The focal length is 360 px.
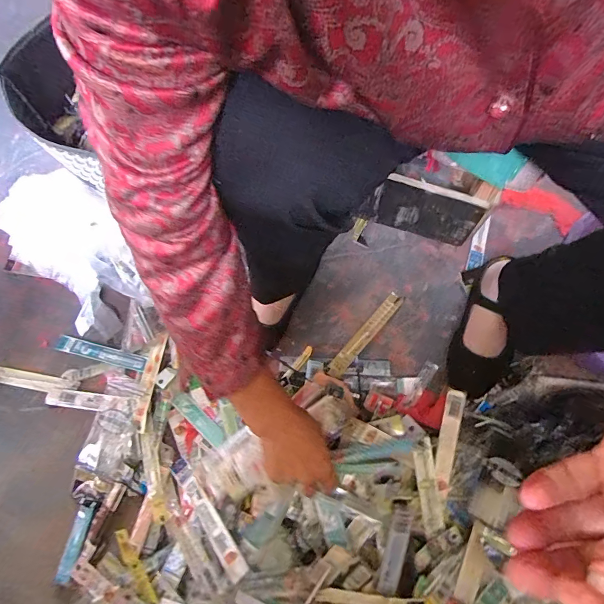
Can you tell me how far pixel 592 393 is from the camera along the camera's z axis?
0.52 meters

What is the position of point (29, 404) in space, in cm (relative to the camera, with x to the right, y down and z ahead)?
(-43.3, 16.4, 57.7)

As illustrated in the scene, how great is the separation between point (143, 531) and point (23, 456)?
22.4cm

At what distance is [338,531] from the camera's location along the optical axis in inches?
18.28

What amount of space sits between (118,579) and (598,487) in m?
0.56

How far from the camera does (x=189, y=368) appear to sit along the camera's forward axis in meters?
0.34

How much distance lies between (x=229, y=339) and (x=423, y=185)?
0.36 meters

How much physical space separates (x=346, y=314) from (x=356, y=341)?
0.168ft

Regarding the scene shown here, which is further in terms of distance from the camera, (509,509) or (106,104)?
(509,509)

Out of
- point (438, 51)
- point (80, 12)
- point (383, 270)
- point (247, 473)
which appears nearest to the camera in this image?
point (80, 12)

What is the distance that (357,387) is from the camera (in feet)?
1.86

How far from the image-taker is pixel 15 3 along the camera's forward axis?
0.96 meters

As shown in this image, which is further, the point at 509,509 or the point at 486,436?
the point at 486,436

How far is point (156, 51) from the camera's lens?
0.16 metres

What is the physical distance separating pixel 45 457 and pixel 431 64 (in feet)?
2.25

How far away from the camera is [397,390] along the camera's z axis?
56.1 centimetres

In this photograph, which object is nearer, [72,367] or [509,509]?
[509,509]

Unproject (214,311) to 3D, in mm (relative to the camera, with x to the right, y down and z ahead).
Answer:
(-70, 7, 288)

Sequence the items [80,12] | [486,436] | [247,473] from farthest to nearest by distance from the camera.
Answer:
1. [486,436]
2. [247,473]
3. [80,12]

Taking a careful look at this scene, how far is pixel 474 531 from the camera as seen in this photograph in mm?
471

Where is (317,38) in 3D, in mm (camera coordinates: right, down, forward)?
(7, -118, 162)

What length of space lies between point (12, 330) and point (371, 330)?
611 mm

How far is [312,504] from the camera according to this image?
1.544 ft
